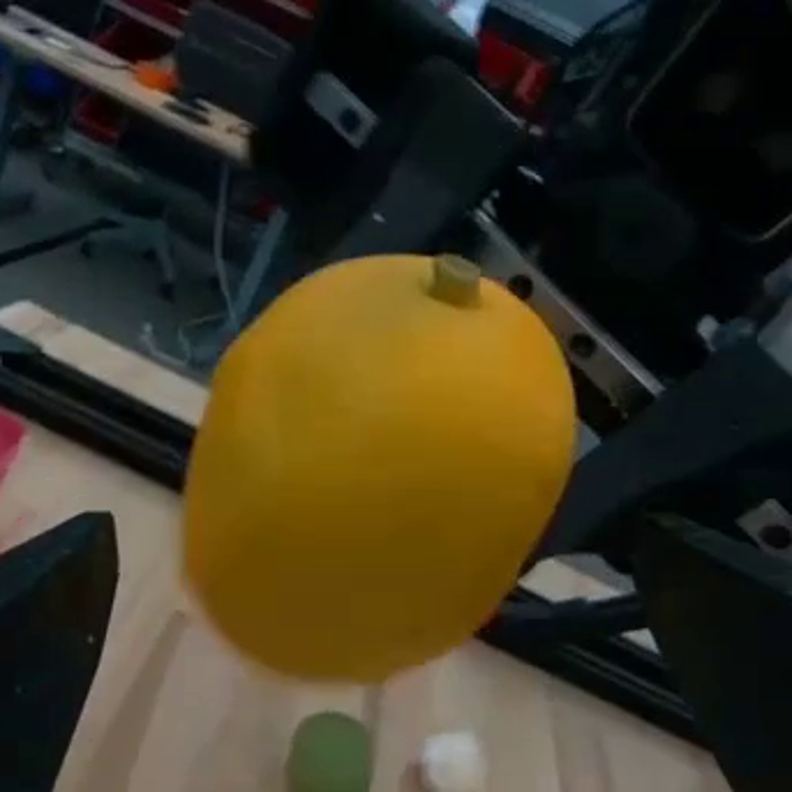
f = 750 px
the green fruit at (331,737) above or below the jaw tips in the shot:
Below.
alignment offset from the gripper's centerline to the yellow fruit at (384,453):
Left by 0.002 meters, up by 0.021 meters.
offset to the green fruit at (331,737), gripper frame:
Left by 0.005 meters, down by 0.232 meters, forward by 0.214 meters.
